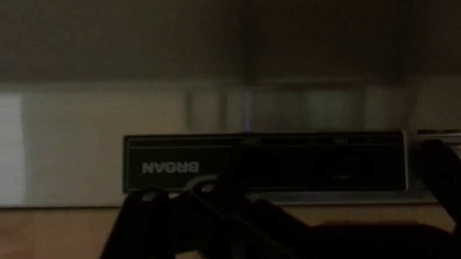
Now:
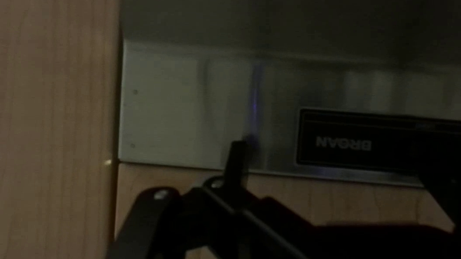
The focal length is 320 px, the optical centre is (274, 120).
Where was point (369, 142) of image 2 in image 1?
[196, 163]
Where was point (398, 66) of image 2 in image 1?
[218, 85]
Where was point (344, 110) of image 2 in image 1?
[170, 133]
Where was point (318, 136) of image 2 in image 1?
[145, 163]
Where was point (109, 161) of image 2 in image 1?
out of view
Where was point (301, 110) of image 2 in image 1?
[125, 137]
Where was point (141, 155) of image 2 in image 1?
out of view
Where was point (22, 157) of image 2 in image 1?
out of view
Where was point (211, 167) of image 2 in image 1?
[38, 206]
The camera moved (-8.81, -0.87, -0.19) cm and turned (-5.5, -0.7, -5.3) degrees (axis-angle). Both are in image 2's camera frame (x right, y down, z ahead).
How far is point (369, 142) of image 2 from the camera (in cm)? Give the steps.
In image 1: (196, 163)
Lens distortion: small
Without the rotation = (196, 163) rotated by (5.5, 0.7, 5.3) degrees = (198, 125)
Disparity in x = 198 - 369 = -171 px
Pixels from centre = 198 - 274 = -76 px
Depth = (focal length · move right - pixels from centre · move ahead) / disparity = (320 · (-8.81) - (-76) · (-0.19)) / (-171) = (-2819.2 - 14.44) / (-171) = -2833.64 / (-171) = 16.6 cm
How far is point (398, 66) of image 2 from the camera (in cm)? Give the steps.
In image 1: (218, 85)
Lens distortion: small
Without the rotation = (218, 85) rotated by (5.5, 0.7, 5.3) degrees = (226, 49)
Disparity in x = 226 - 398 = -172 px
Pixels from centre = 226 - 274 = -48 px
Depth = (focal length · move right - pixels from centre · move ahead) / disparity = (320 · (-8.81) - (-48) · (-0.19)) / (-172) = (-2819.2 - 9.12) / (-172) = -2828.32 / (-172) = 16.4 cm
